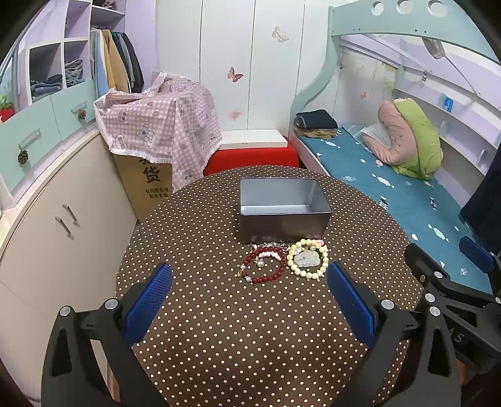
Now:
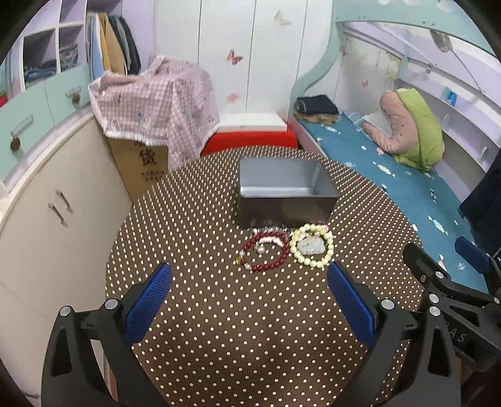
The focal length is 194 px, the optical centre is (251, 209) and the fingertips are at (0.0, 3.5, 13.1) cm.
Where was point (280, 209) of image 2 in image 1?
[279, 225]
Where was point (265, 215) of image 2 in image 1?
[264, 231]
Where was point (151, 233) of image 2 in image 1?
[158, 248]
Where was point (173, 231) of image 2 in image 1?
[179, 246]
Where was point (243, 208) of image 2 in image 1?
[244, 225]
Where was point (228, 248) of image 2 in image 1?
[230, 262]
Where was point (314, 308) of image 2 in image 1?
[310, 316]
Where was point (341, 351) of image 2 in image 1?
[336, 356]
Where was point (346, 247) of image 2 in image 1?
[341, 259]
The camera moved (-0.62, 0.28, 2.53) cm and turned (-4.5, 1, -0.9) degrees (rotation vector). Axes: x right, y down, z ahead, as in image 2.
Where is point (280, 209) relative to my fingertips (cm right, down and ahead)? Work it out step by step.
Match in image 1: (279, 225)
Lens distortion: small
Without the rotation = (279, 225) rotated by (4.5, -1, 0.9) degrees = (275, 210)
Shift in x = 275 − 280 = -5 px, too small to triangulate
Depth by eye ≈ 26.8 cm
Right of the camera = (x − centre x) × depth / focal length = (280 − 251) × 26.8 / 194 = 4.0 cm
Down from the camera = (y − centre y) × depth / focal length = (209 − 209) × 26.8 / 194 = 0.0 cm
Offset = (right, down, depth) − fingertips = (4.0, 0.0, 26.8) − (0.0, 3.5, 13.1) = (4.0, -3.5, 13.7) cm
If I closed now, would that point be between the fingertips? no
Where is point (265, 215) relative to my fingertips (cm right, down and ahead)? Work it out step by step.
Match in image 1: (264, 231)
Lens distortion: small
Without the rotation = (264, 231) rotated by (4.5, -1, 0.9) degrees = (260, 216)
Shift in x = 260 − 265 = -5 px, too small to triangulate
Depth by eye ≈ 27.5 cm
Right of the camera = (x − centre x) × depth / focal length = (265 − 251) × 27.5 / 194 = 2.0 cm
Down from the camera = (y − centre y) × depth / focal length = (215 − 209) × 27.5 / 194 = 0.9 cm
Offset = (right, down, depth) − fingertips = (2.0, 0.9, 27.5) − (0.0, 3.5, 13.1) = (2.0, -2.6, 14.4) cm
If I closed now, would that point be between the fingertips? no
